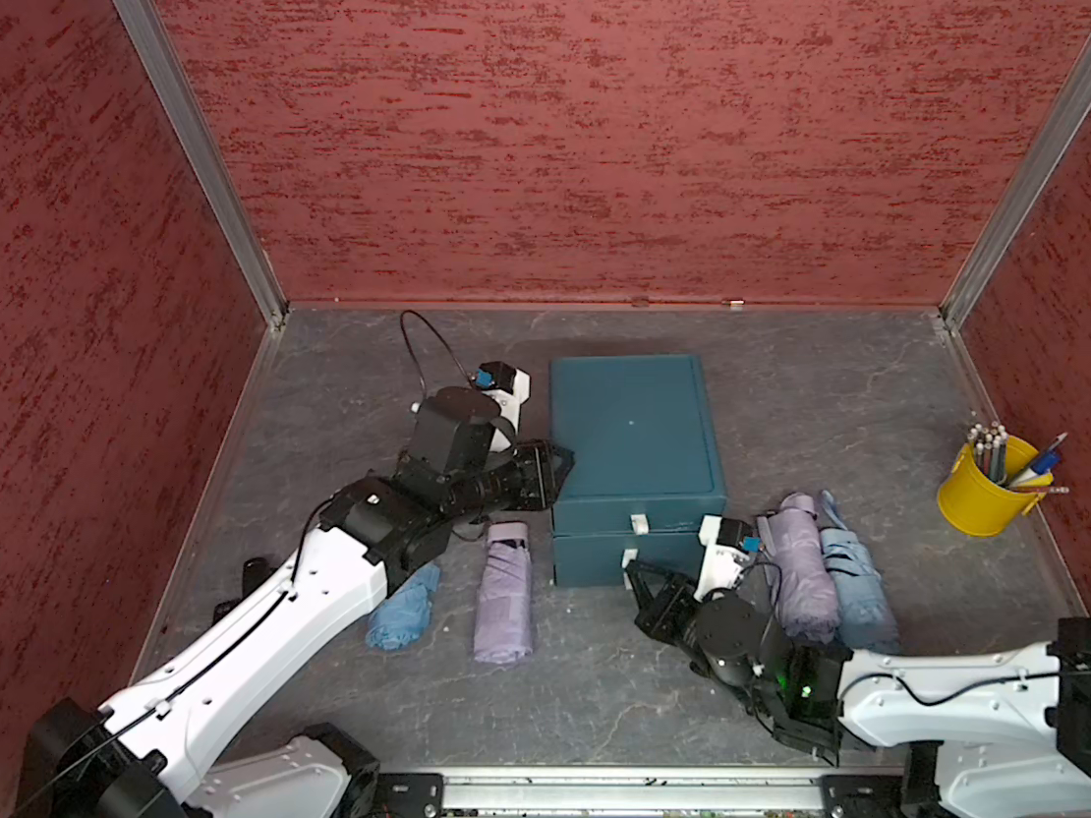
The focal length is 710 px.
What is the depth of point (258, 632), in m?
0.464
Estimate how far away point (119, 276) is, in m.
0.862
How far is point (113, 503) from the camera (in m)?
0.854
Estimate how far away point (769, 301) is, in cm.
127.0
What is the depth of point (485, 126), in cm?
100.1
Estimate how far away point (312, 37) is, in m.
0.906
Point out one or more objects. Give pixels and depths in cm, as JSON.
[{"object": "pens in cup", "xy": [991, 441], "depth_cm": 85.5}, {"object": "yellow pen cup", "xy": [977, 503], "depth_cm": 92.1}]
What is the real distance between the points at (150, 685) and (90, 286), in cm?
56.4
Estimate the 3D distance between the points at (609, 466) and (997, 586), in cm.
55.8
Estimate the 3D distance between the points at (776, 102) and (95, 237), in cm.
86.4
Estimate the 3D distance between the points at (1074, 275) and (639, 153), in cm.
62.4
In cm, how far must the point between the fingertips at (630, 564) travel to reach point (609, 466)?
12.4
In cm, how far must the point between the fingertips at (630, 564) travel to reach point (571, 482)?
13.1
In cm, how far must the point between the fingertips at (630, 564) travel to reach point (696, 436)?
16.5
